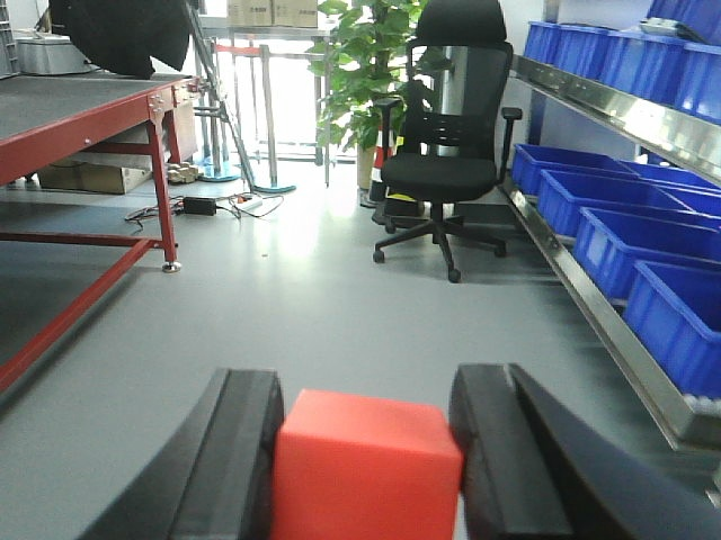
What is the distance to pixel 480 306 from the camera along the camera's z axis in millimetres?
2199

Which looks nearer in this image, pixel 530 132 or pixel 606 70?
pixel 606 70

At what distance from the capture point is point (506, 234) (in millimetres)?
2871

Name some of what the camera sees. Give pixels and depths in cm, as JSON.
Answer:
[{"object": "red-framed table", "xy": [79, 113], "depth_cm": 173.9}, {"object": "magnetic block", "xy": [366, 473], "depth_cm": 9.0}]

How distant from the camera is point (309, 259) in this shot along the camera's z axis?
2.565m

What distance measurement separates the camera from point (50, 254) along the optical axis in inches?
101.22

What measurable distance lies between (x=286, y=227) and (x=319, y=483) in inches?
112.26

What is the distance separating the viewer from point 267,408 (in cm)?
9.5

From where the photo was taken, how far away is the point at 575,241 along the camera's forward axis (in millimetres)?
1825

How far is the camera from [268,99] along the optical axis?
3286 mm

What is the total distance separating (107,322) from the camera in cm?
206.6

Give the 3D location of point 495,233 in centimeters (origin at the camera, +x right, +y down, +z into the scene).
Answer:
(71.4, -8.6, 288.3)

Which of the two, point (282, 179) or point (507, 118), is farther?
point (282, 179)

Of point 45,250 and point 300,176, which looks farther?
point 300,176

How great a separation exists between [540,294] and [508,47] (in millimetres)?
1101

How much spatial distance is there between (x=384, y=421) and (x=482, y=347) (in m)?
1.922

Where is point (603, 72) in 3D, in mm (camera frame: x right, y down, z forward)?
(718, -518, 1635)

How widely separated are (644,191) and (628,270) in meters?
0.803
